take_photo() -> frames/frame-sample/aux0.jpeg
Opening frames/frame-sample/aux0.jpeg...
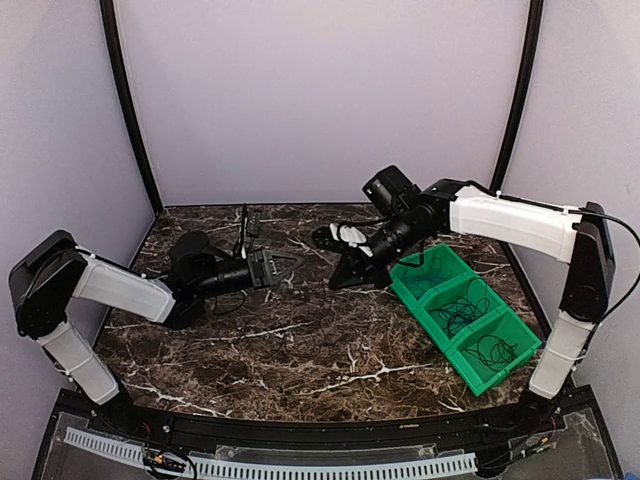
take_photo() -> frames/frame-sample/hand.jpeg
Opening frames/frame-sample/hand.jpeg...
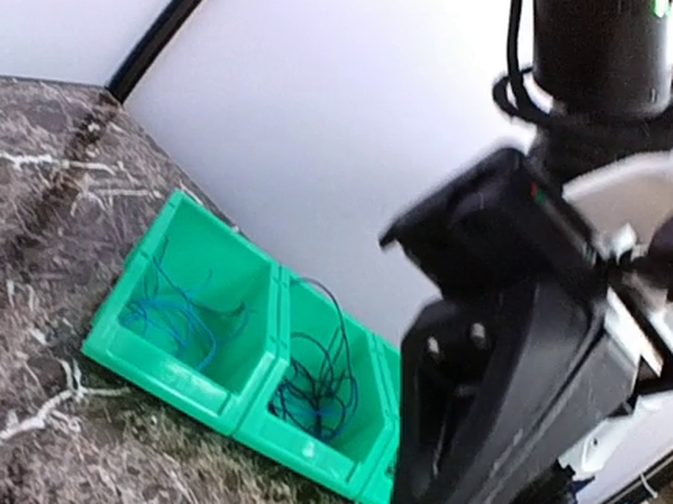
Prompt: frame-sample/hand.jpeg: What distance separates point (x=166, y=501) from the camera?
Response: 30.3 cm.

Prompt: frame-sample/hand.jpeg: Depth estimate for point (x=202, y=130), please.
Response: 77.3 cm.

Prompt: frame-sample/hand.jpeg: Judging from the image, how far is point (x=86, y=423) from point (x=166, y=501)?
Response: 7.1 cm.

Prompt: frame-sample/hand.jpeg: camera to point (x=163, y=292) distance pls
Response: 46.4 cm.

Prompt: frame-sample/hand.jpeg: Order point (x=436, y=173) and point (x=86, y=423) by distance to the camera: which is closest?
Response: Point (x=86, y=423).

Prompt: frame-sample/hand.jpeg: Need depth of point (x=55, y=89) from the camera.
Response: 59.6 cm.

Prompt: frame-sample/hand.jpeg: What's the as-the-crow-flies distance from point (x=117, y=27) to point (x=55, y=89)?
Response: 14.4 cm.

